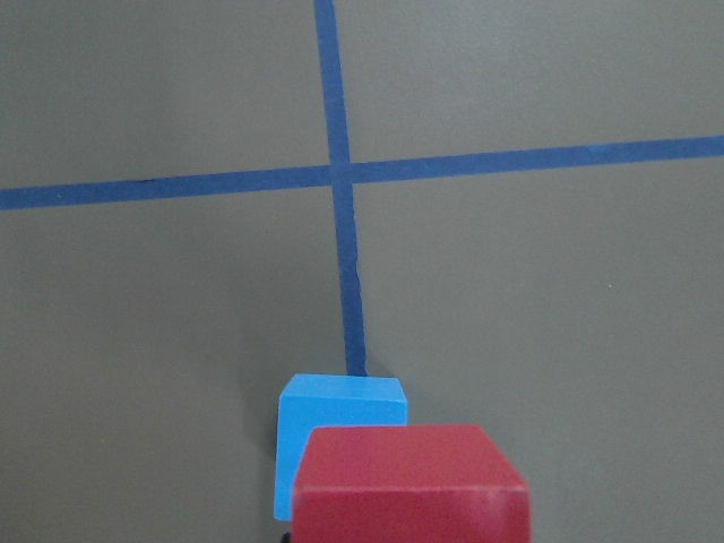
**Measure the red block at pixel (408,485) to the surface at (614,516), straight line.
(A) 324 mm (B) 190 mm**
(B) 190 mm

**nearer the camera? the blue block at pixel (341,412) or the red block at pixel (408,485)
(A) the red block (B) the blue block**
(A) the red block

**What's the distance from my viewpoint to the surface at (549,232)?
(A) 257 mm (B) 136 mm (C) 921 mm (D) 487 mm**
(A) 257 mm

